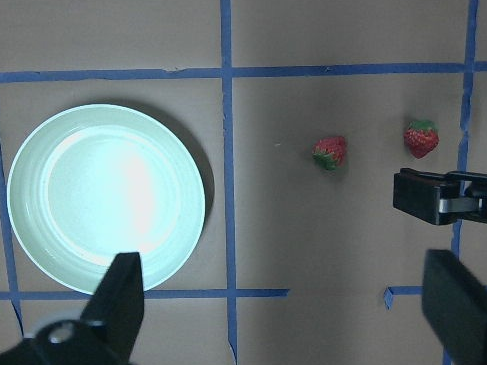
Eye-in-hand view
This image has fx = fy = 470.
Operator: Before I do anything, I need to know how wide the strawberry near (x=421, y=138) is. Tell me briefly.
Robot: Somewhere near 0.030m.
